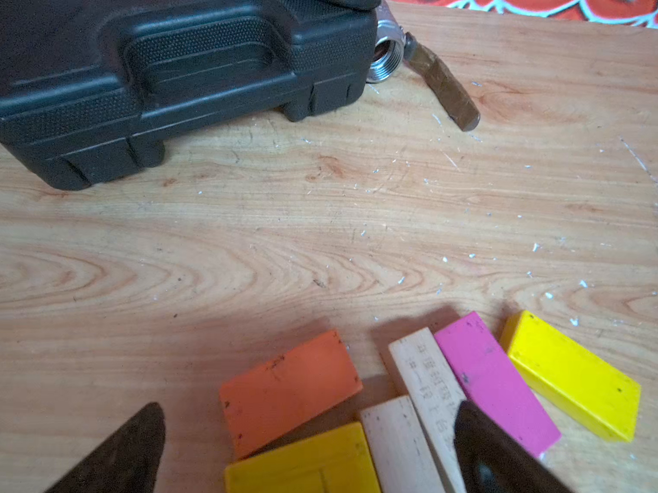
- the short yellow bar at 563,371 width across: 3.1 cm
